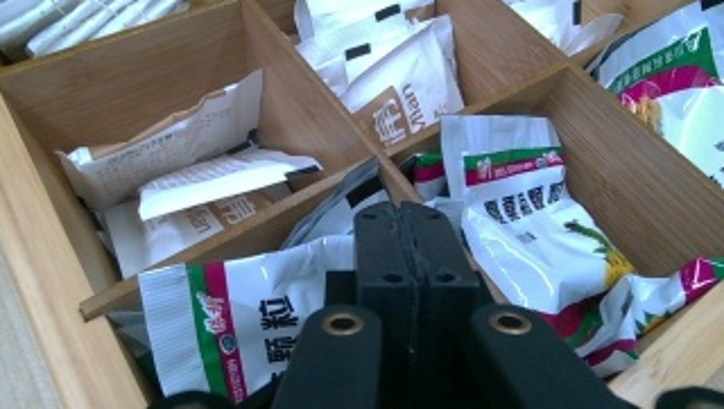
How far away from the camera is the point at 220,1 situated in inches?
5.61

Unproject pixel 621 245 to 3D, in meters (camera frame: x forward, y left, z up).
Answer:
(0.156, -0.082, -0.013)

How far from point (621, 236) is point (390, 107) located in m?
0.083

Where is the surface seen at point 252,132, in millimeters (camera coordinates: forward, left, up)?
(183, 41, 27)

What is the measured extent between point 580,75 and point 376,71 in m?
0.059

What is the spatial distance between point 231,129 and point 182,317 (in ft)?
0.295

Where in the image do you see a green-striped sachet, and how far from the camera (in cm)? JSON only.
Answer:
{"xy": [222, 328], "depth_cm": 9.7}

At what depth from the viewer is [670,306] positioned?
0.114 meters

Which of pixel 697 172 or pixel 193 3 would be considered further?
pixel 193 3

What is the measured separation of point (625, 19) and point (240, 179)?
162 millimetres

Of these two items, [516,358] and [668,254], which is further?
[668,254]

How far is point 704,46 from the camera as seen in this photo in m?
0.166

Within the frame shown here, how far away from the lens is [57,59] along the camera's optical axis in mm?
125

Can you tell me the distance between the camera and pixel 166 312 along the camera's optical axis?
9.3cm

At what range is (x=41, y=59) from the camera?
0.124 meters

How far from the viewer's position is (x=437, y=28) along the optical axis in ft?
0.562

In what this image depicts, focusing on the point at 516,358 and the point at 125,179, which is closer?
the point at 516,358

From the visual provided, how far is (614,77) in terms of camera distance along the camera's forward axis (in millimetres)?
151
